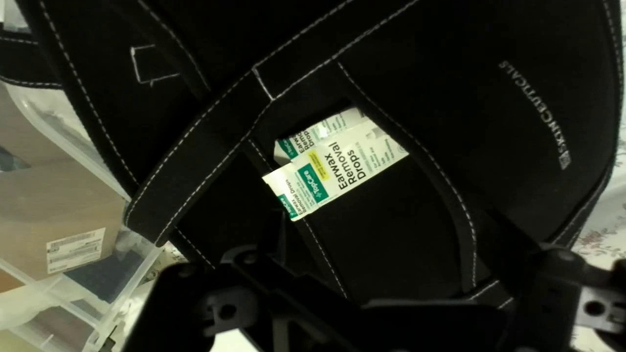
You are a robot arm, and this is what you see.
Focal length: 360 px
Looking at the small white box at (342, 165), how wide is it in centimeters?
4.1 cm
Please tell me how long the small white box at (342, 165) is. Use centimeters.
8.8 cm
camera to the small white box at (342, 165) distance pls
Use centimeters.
25.0 cm
